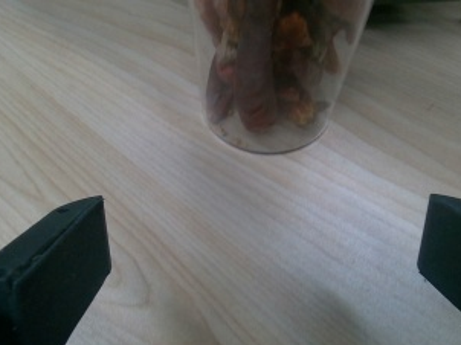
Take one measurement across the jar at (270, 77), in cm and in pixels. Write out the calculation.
True size: about 5.8 cm
Edges: (199, 77), (344, 77)
Size in the image = 344 - 199 = 145 px
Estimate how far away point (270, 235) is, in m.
0.132
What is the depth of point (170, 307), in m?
0.119
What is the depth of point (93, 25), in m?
0.198
